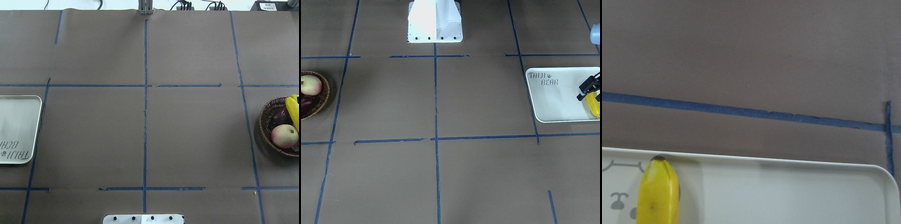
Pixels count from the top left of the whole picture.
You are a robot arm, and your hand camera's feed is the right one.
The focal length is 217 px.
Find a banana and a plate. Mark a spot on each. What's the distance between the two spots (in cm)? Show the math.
Banana: pixel (660, 194), depth ≈ 19.0 cm
Plate: pixel (789, 191), depth ≈ 24.3 cm
Difference in the image plane ≈ 12.3 cm
Depth difference = 24.3 - 19.0 = 5.3 cm
Straight-line distance = √(difference in the image plane² + depth difference²) = √(12.3² + 5.3²) = 13.4 cm
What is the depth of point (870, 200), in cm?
25.9
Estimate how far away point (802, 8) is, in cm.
30.3
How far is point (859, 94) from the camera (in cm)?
29.1
